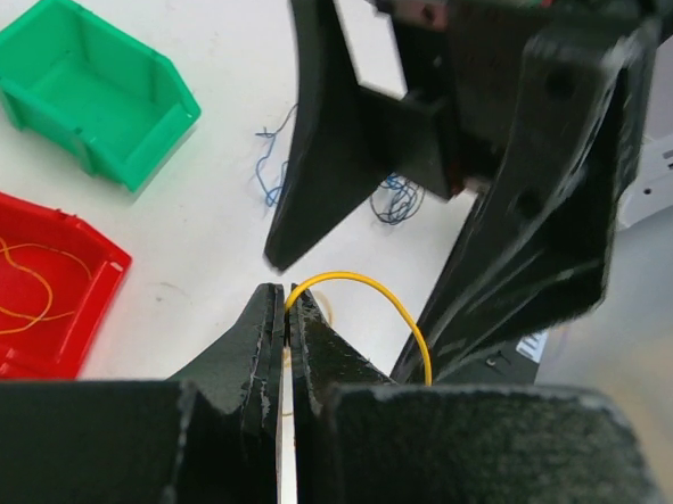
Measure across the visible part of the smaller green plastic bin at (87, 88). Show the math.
Physical size ≈ 12.6 cm
Opposite edges: (50, 139), (117, 31)
Size in the image = √((117 - 50)² + (139 - 31)²) = 127 px
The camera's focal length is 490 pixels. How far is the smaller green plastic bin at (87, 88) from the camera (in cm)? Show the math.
Distance from the camera = focal length × physical size / size in the image = 490 × 12.6 / 127 = 48.6 cm
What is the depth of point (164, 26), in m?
0.60
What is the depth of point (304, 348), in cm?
9.3
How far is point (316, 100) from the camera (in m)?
0.20
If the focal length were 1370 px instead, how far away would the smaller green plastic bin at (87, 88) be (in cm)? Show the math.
Distance from the camera = focal length × physical size / size in the image = 1370 × 12.6 / 127 = 135.9 cm
